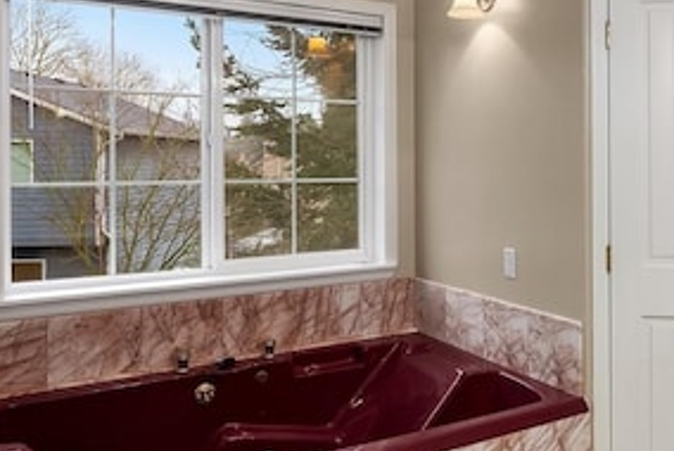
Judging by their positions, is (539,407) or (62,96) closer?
(539,407)

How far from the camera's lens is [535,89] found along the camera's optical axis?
113 inches

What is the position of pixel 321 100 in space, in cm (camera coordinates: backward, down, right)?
(-360, -56, -5)

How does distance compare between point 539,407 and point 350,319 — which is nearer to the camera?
point 539,407

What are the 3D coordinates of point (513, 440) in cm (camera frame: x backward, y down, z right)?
(-237, 68, 56)

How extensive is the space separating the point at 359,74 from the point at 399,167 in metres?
0.47

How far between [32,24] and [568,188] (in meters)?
2.04

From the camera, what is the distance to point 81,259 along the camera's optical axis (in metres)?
3.22

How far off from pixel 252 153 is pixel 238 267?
1.61 ft

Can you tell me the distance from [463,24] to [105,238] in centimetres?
167

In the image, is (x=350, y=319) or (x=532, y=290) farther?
(x=350, y=319)

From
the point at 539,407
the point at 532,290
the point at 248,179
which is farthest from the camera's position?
the point at 248,179

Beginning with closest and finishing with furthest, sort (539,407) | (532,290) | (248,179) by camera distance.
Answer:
(539,407) < (532,290) < (248,179)

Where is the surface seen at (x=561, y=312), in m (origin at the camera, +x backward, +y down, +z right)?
(-2.76, 0.32, 0.83)

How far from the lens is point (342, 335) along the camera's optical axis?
3.53 meters

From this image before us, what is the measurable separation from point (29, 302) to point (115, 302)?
28 cm

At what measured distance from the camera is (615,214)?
263cm

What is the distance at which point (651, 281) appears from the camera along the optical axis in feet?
8.51

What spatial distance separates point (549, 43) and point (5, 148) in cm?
196

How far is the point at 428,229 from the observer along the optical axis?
359 cm

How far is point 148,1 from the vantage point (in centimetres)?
320

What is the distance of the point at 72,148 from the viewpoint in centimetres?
320

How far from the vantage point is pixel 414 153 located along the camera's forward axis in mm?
3670
